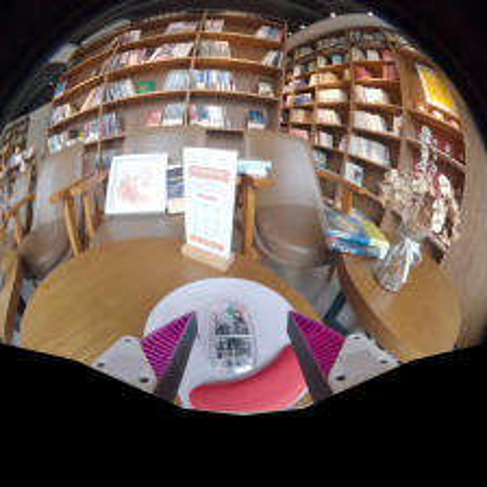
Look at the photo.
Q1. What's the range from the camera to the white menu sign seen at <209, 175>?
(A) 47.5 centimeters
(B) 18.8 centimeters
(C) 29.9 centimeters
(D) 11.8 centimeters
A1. (C) 29.9 centimeters

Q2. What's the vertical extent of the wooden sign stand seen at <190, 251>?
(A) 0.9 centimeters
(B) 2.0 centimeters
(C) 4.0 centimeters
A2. (B) 2.0 centimeters

